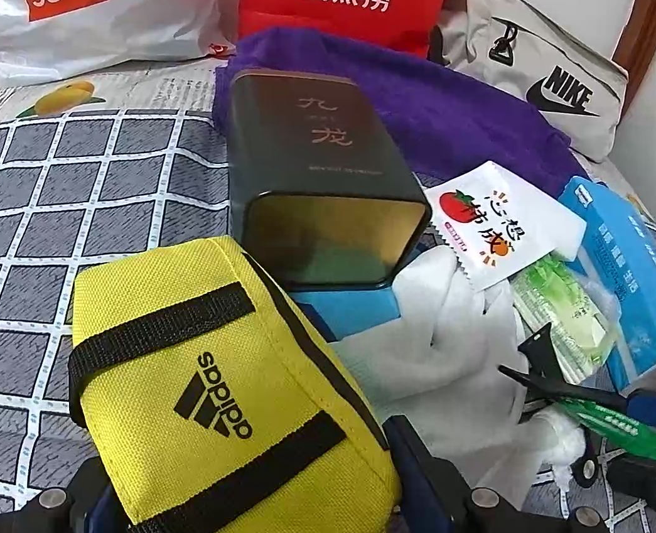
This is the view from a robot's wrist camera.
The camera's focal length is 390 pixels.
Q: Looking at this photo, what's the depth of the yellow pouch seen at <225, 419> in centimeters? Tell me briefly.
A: I'd estimate 9.0 cm.
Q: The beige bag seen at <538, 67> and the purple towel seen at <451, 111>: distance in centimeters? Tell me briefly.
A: Straight line: 17.2 cm.
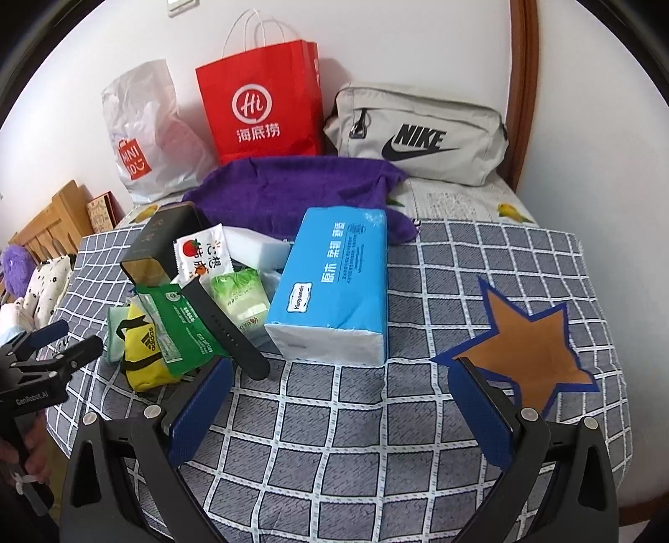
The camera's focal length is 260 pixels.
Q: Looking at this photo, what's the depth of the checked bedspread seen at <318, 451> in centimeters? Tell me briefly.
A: I'd estimate 16.1 cm.
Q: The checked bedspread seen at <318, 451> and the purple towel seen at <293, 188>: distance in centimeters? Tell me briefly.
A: Straight line: 39.5 cm.
